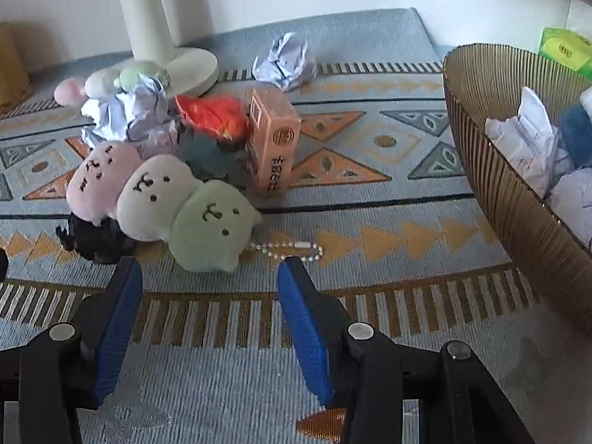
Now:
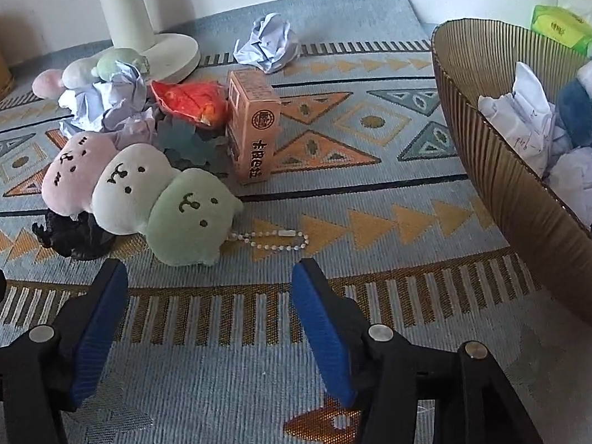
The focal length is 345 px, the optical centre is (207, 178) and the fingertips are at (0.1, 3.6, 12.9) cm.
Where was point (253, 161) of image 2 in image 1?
[272, 176]
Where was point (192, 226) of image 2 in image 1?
[214, 235]
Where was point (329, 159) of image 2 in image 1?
[343, 176]
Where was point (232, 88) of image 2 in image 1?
[254, 105]
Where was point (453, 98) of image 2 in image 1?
[461, 121]
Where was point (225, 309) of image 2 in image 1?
[242, 314]
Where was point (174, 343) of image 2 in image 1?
[192, 344]
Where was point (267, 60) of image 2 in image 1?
[284, 78]
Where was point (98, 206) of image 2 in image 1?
[123, 213]
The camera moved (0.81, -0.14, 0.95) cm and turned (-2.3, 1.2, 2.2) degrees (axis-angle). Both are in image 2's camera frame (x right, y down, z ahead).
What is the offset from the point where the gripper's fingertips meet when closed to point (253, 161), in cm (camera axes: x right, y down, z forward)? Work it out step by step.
In image 1: (272, 176)
Lens distortion: small
With the camera's turn undone = (272, 176) rotated by (2.3, -1.2, -2.2) degrees = (264, 160)
Parallax in x = 264 - 253 = 11 px
Pixels from centre = 264 - 207 = 57 px
Depth = (focal length * move right - pixels from centre * move ahead) / parallax = (345 * 0.81 - 57 * 0.95) / 11 = (279.45 - 54.15) / 11 = 225.3 / 11 = 20.5 cm
Right of the camera = (x - centre x) * depth / focal length = (253 - 207) * 20.5 / 345 = 2.7 cm
Down from the camera = (y - centre y) * depth / focal length = (161 - 178) * 20.5 / 345 = -1.0 cm
Offset = (right, down, depth) - fingertips = (2.7, -1.0, 20.5) - (0.1, 3.6, 12.9) = (2.6, -4.6, 7.6) cm
Between the fingers? no
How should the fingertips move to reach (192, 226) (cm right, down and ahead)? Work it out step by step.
In image 1: (214, 235)
Lens distortion: small
With the camera's turn undone = (214, 235) rotated by (2.3, -1.2, -2.2) degrees = (209, 221)
Parallax in x = 209 - 192 = 17 px
Pixels from centre = 209 - 207 = 2 px
Depth = (focal length * move right - pixels from centre * move ahead) / parallax = (345 * 0.81 - 2 * 0.95) / 17 = (279.45 - 1.9) / 17 = 277.55 / 17 = 16.3 cm
Right of the camera = (x - centre x) * depth / focal length = (192 - 207) * 16.3 / 345 = -0.7 cm
Down from the camera = (y - centre y) * depth / focal length = (226 - 178) * 16.3 / 345 = 2.3 cm
Offset = (right, down, depth) - fingertips = (-0.7, 2.3, 16.3) - (0.1, 3.6, 12.9) = (-0.8, -1.3, 3.4) cm
Between the fingers? no
